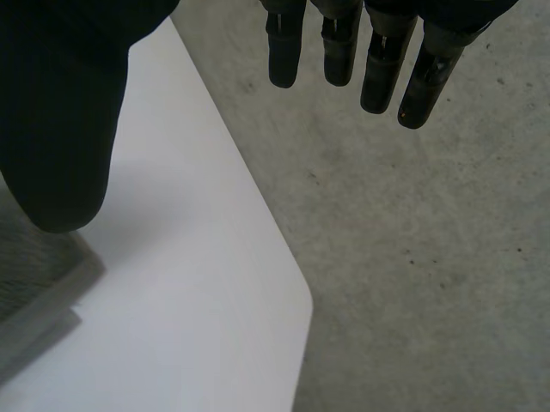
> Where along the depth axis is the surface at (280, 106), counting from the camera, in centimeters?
62.3 cm.
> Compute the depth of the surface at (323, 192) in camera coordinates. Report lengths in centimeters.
65.1 cm.
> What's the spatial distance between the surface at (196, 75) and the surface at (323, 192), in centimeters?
32.3 cm.
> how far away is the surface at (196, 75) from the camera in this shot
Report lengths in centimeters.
62.1 cm.
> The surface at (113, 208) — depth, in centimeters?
30.3 cm.
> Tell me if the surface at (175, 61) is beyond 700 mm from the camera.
No.
